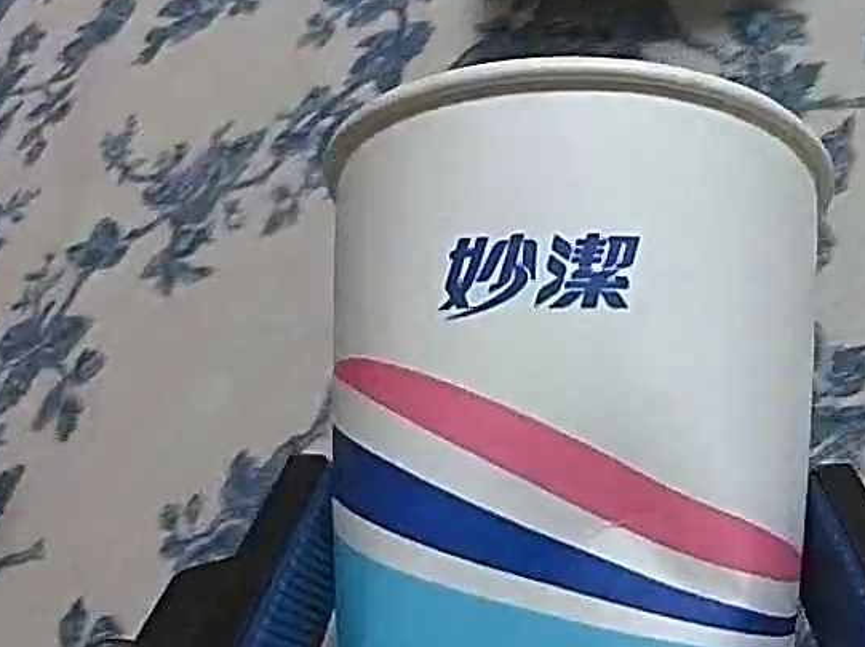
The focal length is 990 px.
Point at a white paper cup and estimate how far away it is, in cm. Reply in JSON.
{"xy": [570, 250], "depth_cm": 9.9}
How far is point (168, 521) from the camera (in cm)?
16.7
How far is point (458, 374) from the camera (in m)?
0.10
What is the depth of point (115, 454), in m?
0.18
